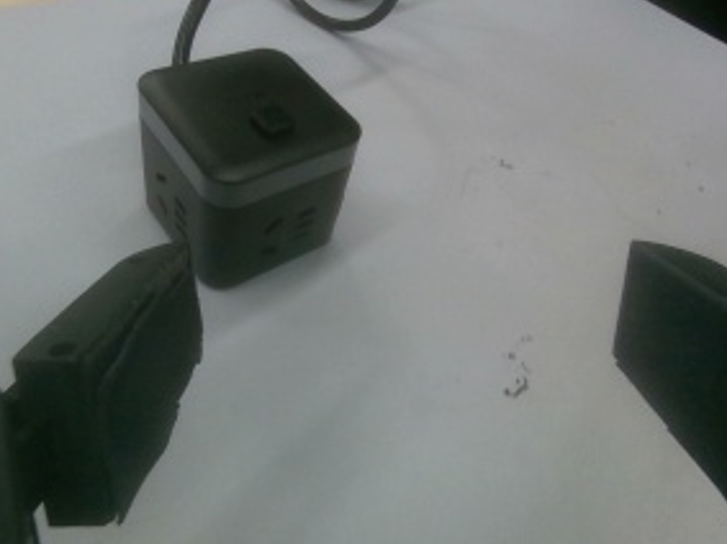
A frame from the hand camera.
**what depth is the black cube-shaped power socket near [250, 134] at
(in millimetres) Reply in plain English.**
The z-distance from the camera to the black cube-shaped power socket near [250, 134] is 176 millimetres.

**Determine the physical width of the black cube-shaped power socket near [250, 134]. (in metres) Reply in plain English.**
The real-world width of the black cube-shaped power socket near [250, 134] is close to 0.079 metres.

